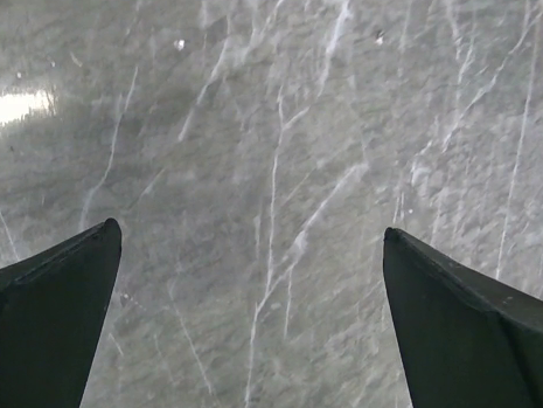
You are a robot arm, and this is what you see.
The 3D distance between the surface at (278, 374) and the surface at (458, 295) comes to 32.5 cm.
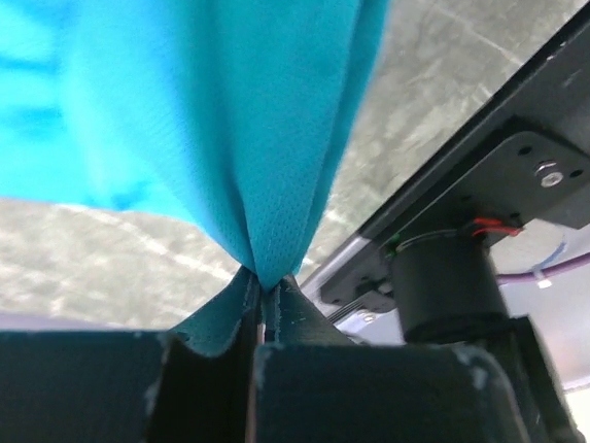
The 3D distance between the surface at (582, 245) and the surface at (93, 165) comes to 32.2 cm.
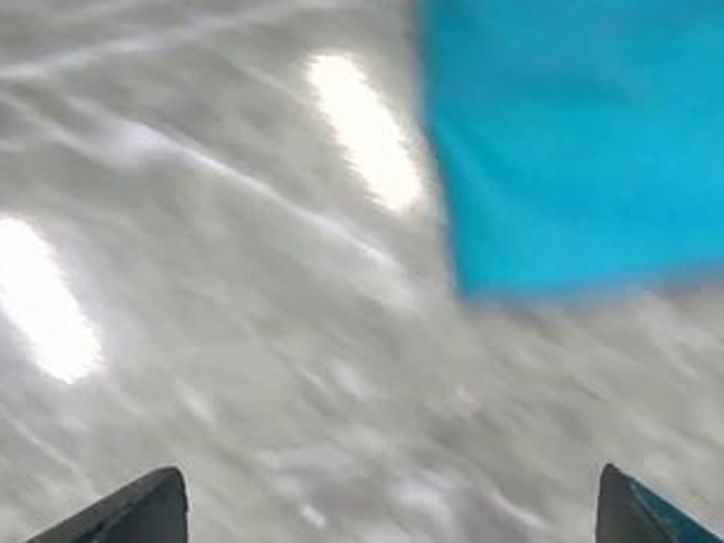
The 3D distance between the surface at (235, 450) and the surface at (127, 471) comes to 3.3 cm.
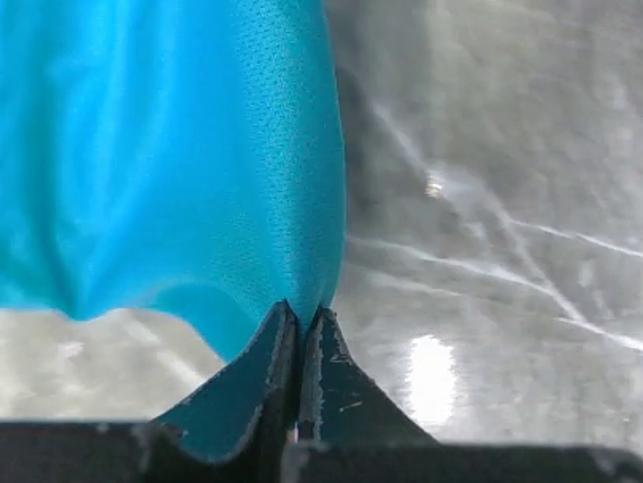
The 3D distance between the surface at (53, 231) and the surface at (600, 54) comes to 21.7 cm.
